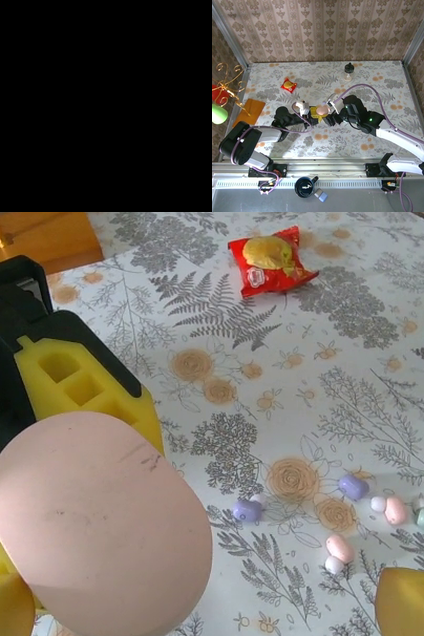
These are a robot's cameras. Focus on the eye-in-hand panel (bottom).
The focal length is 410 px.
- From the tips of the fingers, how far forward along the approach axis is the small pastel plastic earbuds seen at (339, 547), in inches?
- 6.2 inches
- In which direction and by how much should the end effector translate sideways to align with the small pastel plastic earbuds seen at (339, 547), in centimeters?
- right: 9.8 centimeters
